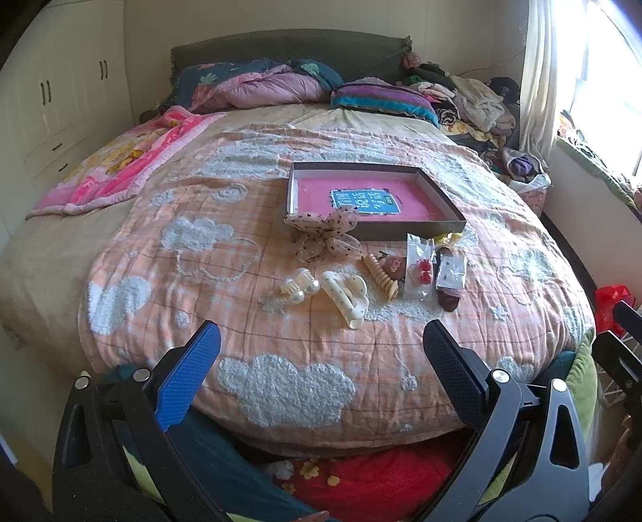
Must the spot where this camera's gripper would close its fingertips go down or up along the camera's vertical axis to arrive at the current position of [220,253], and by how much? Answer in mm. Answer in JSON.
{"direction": "up", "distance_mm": 39}

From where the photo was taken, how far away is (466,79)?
1412 millimetres

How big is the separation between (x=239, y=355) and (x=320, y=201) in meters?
0.313

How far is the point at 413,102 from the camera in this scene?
44.19 inches

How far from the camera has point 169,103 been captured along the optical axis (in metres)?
1.131

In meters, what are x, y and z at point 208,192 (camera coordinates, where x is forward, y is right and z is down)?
(0.477, -0.238, -0.133)

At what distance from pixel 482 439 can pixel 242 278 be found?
31.6cm

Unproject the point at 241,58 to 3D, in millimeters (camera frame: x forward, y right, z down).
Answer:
(1555, -684, -1710)

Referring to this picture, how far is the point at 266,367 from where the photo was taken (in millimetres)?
251

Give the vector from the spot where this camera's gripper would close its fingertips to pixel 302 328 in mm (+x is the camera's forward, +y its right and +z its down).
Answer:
(149, -20, 50)

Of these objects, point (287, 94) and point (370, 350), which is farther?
point (287, 94)

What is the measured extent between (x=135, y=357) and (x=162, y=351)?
0.048m

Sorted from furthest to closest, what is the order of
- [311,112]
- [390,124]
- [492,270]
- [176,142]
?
[311,112]
[390,124]
[176,142]
[492,270]

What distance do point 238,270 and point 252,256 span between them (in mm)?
32

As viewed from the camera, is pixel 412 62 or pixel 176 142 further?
pixel 412 62

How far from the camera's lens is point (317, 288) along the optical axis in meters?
0.299

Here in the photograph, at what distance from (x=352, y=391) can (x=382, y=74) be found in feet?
7.408

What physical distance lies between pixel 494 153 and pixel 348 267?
1.765 metres

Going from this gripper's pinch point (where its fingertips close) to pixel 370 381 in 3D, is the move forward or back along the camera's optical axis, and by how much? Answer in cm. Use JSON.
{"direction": "forward", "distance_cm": 11.5}

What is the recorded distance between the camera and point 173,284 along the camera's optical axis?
0.307m

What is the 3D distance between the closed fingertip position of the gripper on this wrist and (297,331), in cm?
15.8

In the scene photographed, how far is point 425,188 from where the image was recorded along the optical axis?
1.679ft

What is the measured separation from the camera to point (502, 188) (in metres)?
0.596

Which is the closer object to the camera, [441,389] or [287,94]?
[441,389]

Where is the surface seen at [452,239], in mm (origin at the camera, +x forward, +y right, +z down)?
(387, 230, -29)

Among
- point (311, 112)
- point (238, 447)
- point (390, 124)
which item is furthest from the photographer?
point (311, 112)

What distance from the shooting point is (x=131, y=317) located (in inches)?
10.28
